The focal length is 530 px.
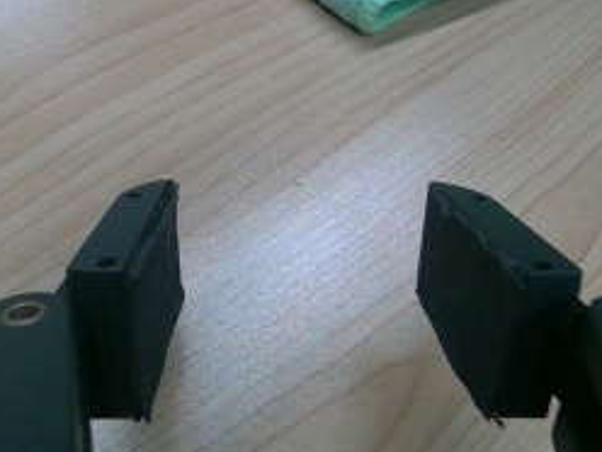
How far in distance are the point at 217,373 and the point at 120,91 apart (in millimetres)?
88

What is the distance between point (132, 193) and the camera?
95mm

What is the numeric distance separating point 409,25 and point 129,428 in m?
0.156

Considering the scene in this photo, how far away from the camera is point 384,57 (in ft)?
0.578

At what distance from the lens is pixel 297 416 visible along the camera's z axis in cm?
11.1

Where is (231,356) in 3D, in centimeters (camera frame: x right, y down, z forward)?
(-1.5, 2.9, 11.5)

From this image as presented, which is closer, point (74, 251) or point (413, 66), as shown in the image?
point (74, 251)

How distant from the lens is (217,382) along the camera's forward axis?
11.2 cm

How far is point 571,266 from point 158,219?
0.210ft

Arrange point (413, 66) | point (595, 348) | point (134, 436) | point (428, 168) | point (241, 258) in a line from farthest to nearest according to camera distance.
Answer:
1. point (413, 66)
2. point (428, 168)
3. point (241, 258)
4. point (134, 436)
5. point (595, 348)

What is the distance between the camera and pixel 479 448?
11.3 cm

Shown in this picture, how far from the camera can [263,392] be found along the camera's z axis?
11.2 centimetres

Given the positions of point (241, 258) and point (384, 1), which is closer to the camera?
point (241, 258)

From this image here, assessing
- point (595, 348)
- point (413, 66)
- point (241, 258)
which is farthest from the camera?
point (413, 66)

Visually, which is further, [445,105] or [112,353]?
[445,105]

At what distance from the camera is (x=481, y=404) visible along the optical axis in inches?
3.35

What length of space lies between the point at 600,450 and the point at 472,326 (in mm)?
25

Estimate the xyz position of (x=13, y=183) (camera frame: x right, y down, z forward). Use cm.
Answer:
(-7.3, -1.1, 12.9)

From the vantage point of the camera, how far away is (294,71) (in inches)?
6.55

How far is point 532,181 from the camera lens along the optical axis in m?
0.157

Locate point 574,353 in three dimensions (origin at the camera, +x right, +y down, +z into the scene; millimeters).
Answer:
(37, 18, 74)

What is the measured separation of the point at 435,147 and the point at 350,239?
43 mm

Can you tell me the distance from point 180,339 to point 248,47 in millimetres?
99
